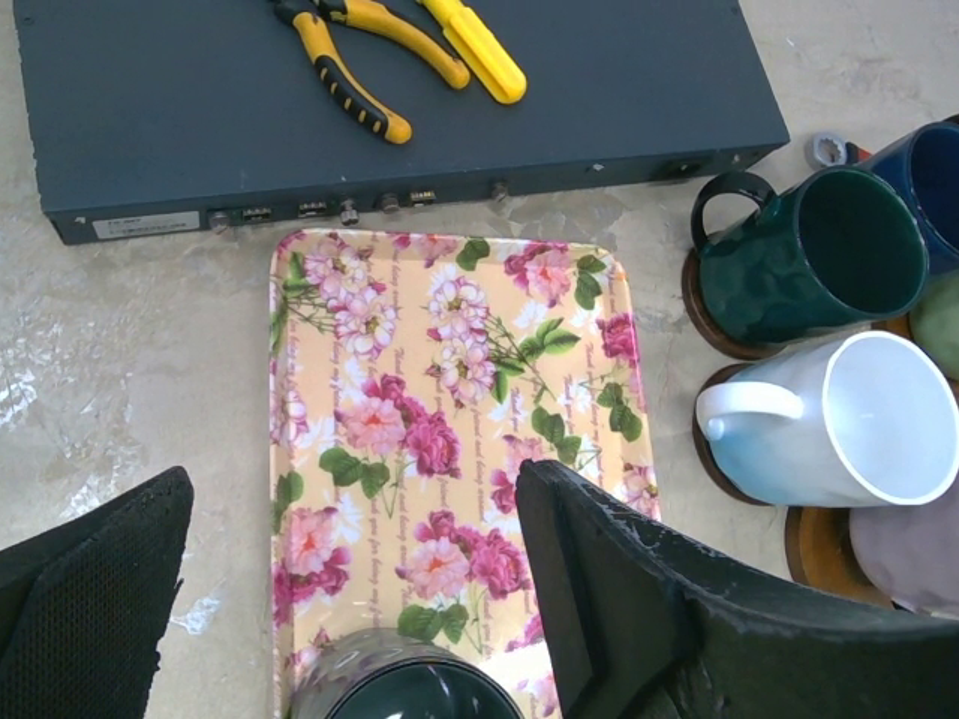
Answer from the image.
<question>Coming at the white cup from the side opposite the gripper: is that from the right or left in the image? Return JSON.</question>
<answer>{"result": "right"}</answer>
<question>On a round trip from its current spot to the dark mug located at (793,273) and back, does the gripper's return leg head left in the camera view? Return JSON.</question>
<answer>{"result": "yes"}</answer>
<question>To get the white cup more centred, should the arm rotate the camera a bit left? Return JSON.</question>
<answer>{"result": "no"}</answer>
<question>Which half of the picture (right or left) would you mask so that the dark mug disappears? Return JSON.</question>
<answer>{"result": "right"}</answer>
<question>In top-left-origin pixel coordinates, would checking whether the y of the white cup is below the y of the dark mug numerically return true? Return JSON.</question>
<answer>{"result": "no"}</answer>
